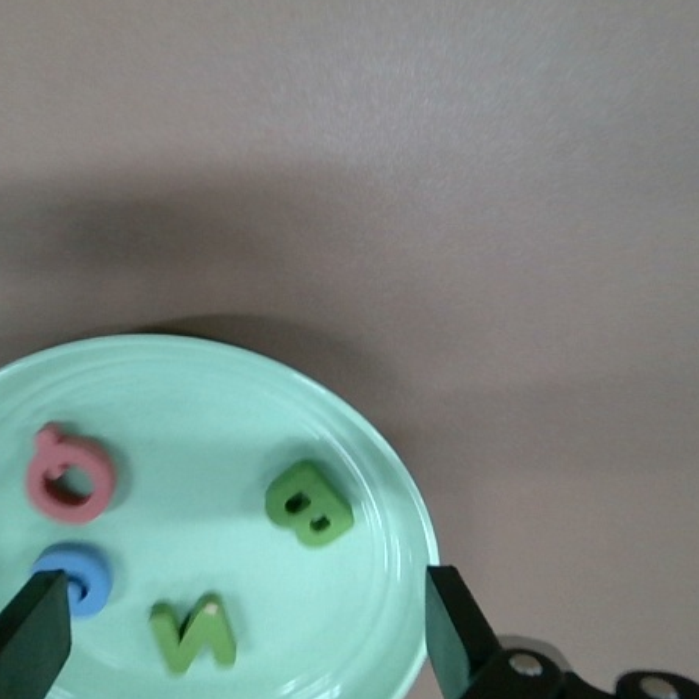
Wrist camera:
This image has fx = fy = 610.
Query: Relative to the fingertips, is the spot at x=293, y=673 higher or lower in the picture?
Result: The spot at x=293, y=673 is lower in the picture.
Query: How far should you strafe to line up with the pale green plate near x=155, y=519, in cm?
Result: Around 3.9 centimeters to the left.
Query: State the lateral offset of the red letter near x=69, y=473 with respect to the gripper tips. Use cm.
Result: 6.9 centimeters to the left.
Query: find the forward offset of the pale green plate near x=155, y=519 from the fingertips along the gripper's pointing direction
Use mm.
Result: The pale green plate near x=155, y=519: 69 millimeters.
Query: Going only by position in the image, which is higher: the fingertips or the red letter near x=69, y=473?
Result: In the image, the red letter near x=69, y=473 appears higher than the fingertips.
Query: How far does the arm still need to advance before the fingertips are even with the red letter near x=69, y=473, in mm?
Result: The red letter near x=69, y=473 is 63 millimeters ahead.
